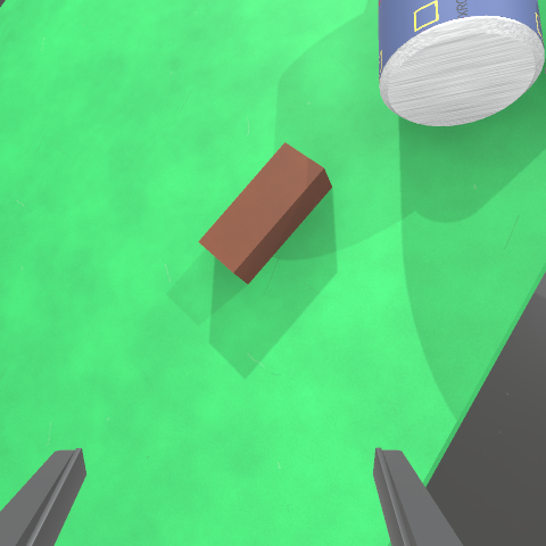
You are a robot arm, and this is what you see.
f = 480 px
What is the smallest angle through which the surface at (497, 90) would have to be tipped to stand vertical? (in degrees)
0°
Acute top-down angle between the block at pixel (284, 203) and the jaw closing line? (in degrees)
46°
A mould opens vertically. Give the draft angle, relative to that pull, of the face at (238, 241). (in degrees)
90°
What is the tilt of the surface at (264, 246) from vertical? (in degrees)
1°
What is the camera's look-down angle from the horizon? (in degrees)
64°
